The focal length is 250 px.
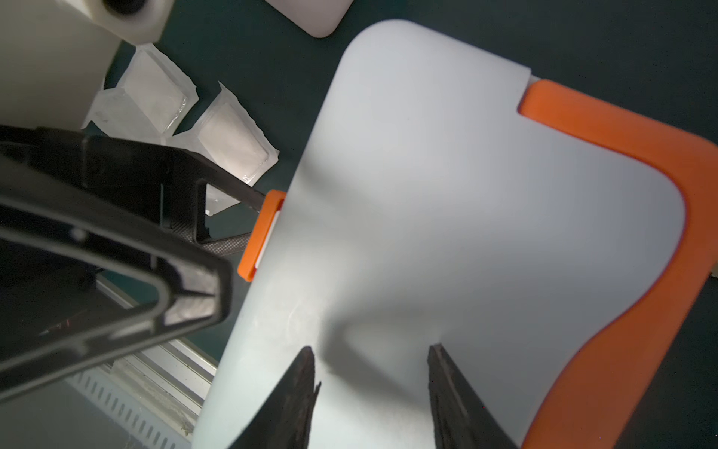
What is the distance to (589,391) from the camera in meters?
0.090

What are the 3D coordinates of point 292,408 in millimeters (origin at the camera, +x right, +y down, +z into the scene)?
(-21, 51, 73)

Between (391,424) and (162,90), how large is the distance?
0.384 m

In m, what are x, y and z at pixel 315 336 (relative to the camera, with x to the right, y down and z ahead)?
(-0.020, 0.045, 0.104)

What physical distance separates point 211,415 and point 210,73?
31.3 cm

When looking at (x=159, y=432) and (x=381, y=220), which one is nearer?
(x=381, y=220)

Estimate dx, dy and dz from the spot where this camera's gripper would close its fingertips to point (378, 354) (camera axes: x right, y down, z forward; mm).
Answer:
(5, -1, 4)

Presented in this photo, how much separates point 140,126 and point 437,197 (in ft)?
1.218

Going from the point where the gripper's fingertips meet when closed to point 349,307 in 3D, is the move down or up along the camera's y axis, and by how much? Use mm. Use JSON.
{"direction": "up", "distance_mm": 18}

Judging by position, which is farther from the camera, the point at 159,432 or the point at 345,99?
the point at 159,432

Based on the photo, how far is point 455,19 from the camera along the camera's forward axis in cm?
24.2

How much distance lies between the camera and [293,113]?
27.1 cm

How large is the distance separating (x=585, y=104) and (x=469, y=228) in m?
0.057

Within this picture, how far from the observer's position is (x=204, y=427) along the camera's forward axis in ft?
0.383

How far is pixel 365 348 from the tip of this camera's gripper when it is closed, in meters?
0.006

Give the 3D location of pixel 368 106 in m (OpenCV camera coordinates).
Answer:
(0.001, -0.042, 0.100)

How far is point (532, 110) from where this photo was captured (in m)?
0.092

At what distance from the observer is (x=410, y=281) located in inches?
3.83

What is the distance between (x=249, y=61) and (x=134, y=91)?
0.502 ft

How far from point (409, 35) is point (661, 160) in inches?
3.86

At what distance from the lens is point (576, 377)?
90 millimetres

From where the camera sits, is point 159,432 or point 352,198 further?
point 159,432

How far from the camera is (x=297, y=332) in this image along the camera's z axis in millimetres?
106

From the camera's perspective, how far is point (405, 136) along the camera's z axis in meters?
0.098

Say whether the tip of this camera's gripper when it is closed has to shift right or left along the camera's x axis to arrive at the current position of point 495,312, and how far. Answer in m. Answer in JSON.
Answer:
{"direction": "right", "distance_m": 0.048}
